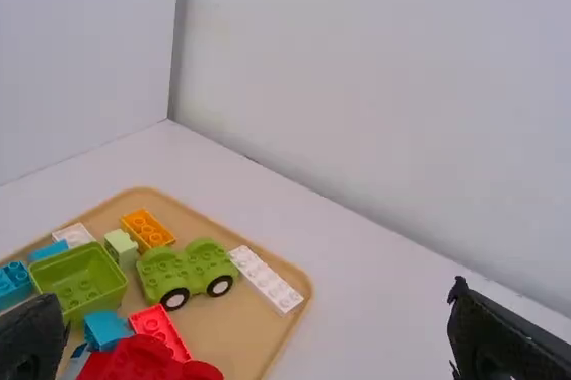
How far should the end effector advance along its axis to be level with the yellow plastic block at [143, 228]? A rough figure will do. approx. 29 cm
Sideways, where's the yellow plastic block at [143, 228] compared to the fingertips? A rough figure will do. 12 cm to the left
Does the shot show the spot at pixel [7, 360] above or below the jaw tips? below
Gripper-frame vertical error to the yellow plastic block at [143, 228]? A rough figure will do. 18 cm down
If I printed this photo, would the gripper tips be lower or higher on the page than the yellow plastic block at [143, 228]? lower
